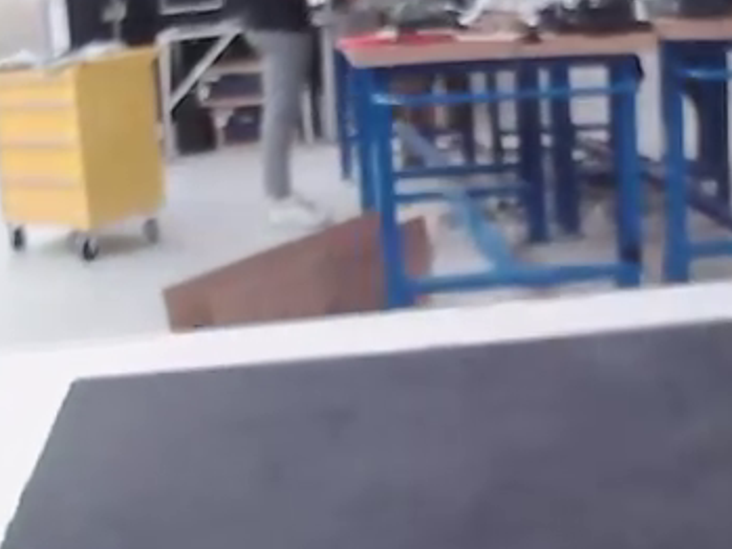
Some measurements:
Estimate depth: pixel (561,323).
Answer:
roughly 1.04m
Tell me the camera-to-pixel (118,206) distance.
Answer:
roughly 4.95m
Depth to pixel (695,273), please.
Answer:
roughly 3.57m
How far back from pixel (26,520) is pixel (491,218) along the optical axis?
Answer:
roughly 3.94m
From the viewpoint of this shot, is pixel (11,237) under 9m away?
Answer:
yes
